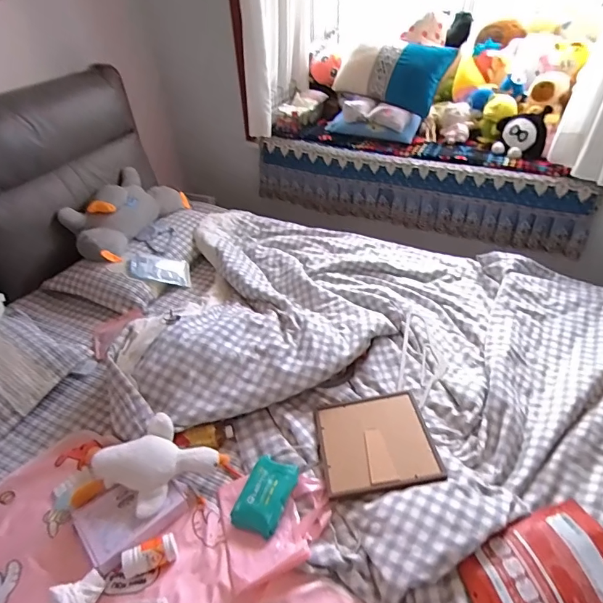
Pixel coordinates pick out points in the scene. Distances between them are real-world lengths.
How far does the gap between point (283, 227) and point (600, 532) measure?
4.998 ft

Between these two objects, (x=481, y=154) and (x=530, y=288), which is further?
(x=481, y=154)

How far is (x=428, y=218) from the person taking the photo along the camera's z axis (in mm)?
2000

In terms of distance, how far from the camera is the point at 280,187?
2.309 metres

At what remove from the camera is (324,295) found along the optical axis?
4.850 feet

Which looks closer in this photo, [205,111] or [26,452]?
[26,452]

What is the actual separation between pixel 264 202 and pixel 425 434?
1767 millimetres

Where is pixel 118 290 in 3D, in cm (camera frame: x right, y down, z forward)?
(-67.0, -4.0, 153.5)

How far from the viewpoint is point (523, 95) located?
1.908 m

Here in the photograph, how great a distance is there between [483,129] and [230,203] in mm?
1424

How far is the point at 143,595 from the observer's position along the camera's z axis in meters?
0.841

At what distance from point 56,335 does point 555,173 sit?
76.58 inches

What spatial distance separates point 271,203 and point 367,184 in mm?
620

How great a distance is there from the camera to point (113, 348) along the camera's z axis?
1194mm

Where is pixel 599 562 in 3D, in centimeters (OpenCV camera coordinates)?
(57.4, 50.3, 80.7)

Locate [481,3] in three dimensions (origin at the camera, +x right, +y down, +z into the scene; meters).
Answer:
(0.964, -1.593, 2.238)

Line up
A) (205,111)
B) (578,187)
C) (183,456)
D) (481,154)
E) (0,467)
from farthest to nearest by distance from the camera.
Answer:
(205,111) → (481,154) → (578,187) → (0,467) → (183,456)

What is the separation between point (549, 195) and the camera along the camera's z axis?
1.712 m

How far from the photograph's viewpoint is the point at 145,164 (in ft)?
6.806

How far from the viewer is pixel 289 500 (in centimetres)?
97.9

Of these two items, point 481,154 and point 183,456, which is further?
point 481,154

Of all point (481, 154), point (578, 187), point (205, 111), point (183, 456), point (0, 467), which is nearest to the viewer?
point (183, 456)

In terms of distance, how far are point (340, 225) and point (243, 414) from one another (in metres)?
1.373
